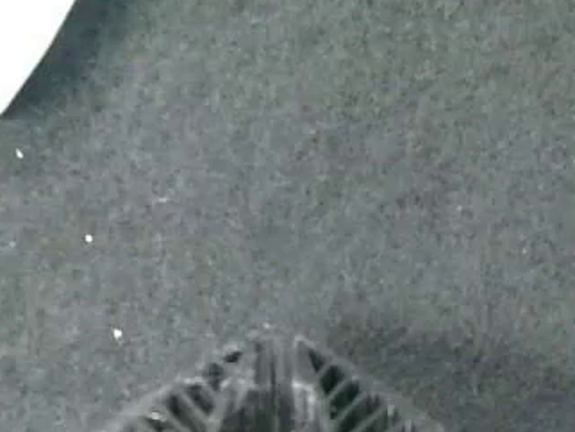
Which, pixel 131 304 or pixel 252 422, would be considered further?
pixel 131 304

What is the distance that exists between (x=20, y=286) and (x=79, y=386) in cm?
2.1

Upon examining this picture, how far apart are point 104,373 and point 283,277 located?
36 millimetres

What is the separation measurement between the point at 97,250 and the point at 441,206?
6.1 cm

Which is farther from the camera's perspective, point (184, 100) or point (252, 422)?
point (184, 100)

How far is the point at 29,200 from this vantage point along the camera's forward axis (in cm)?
14.7

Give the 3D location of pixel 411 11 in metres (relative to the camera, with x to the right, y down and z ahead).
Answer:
(0.022, -0.036, 0.144)

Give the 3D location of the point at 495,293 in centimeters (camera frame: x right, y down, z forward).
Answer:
(3.6, 1.3, 13.8)

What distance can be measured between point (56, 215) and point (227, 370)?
0.048 meters

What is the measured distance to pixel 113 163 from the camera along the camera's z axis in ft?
0.482

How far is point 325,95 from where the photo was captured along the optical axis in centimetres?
14.4

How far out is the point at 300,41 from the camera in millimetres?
146

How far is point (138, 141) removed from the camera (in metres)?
0.147

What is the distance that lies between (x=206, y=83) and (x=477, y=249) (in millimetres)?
56

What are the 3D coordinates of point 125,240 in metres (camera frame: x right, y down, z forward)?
(-0.029, 0.004, 0.145)

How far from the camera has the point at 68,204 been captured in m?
0.147

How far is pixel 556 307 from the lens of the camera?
0.448ft

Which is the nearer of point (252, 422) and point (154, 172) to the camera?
point (252, 422)

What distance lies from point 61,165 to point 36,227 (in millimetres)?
12

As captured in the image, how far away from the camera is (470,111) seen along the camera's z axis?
142 millimetres

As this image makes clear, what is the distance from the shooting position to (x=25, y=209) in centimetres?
14.7
